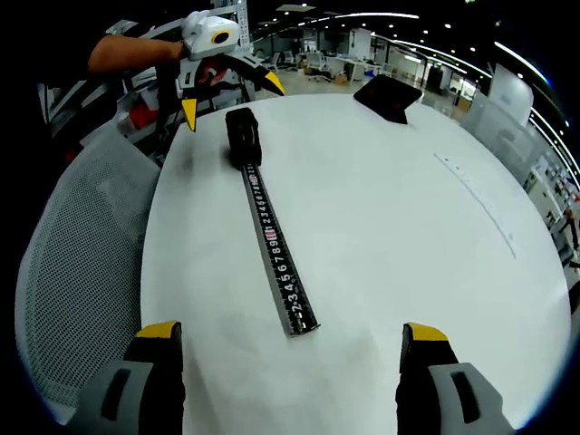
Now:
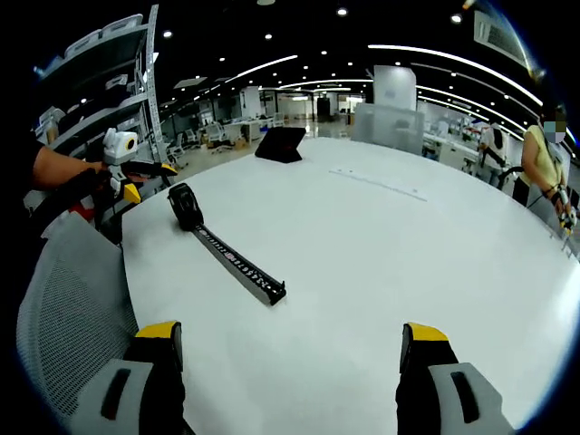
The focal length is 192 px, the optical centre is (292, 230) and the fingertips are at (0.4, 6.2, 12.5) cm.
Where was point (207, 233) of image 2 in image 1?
[257, 183]
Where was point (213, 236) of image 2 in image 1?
[262, 189]
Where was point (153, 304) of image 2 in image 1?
[177, 256]
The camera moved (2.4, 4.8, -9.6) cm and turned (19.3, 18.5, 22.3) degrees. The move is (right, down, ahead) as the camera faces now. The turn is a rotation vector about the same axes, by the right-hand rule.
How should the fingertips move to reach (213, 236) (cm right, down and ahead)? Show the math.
In image 1: (262, 189)
Lens distortion: small
With the camera's turn undone = (262, 189) rotated by (-19.3, -18.5, -22.3) degrees = (192, 282)
Parallax in y = 282 − 236 = 46 px
Pixels from centre = 282 − 230 = 52 px
Depth = (focal length × move down − pixels from centre × move ahead) ÷ parallax = (192 × 4.8 − 52 × (-9.6)) ÷ 46 = (921.6 − (-499.2)) ÷ 46 = 1420.8 ÷ 46 = 30.9 cm
Right of the camera ≈ -13.4 cm
Down from the camera ≈ 0.9 cm
Offset = (right, down, depth) − fingertips = (-13.4, 0.9, 30.9) − (0.4, 6.2, 12.5) = (-13.8, -5.3, 18.4) cm
Is that point where the fingertips would close? no
